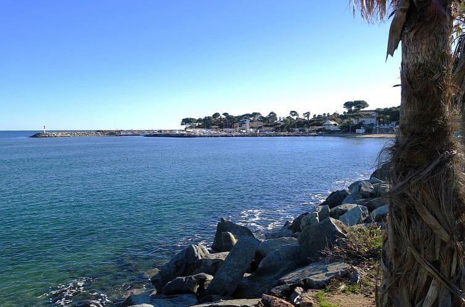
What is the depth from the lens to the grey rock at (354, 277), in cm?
580.1
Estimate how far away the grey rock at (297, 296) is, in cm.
543.4
